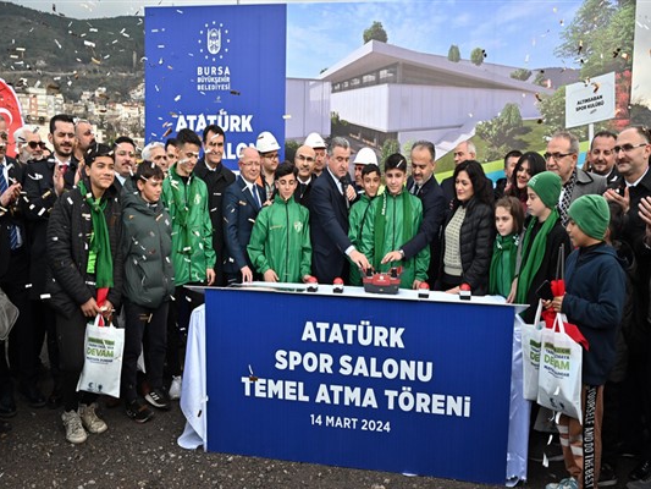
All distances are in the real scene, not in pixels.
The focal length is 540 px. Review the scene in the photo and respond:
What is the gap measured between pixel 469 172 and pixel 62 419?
339cm

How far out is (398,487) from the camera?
9.89 ft

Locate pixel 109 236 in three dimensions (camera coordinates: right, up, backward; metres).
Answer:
(-1.47, 0.05, -3.63)

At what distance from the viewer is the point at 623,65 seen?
770cm

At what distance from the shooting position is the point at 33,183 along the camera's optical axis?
4.02 m

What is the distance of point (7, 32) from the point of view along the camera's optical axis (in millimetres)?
14454

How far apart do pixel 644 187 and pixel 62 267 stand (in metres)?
3.75

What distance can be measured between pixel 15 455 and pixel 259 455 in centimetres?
157

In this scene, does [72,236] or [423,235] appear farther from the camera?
[423,235]

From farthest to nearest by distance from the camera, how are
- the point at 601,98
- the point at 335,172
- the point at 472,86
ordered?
the point at 472,86 > the point at 601,98 > the point at 335,172

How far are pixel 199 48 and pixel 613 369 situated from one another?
6.55 metres

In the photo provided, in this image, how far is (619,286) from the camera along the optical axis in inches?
106

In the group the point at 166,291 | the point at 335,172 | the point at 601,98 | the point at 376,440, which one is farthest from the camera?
the point at 601,98

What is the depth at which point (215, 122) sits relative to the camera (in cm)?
756

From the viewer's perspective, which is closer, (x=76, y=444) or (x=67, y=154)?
(x=76, y=444)

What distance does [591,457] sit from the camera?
2.82 m

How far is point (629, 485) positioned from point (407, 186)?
2.80 m

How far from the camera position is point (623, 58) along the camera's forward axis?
302 inches

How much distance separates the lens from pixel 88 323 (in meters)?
3.54

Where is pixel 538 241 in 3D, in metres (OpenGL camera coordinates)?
(1.27, 0.02, -3.21)

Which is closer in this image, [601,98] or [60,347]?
[60,347]

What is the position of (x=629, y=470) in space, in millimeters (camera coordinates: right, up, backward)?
(1882, -1394, -3321)

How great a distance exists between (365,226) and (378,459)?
1.76 m
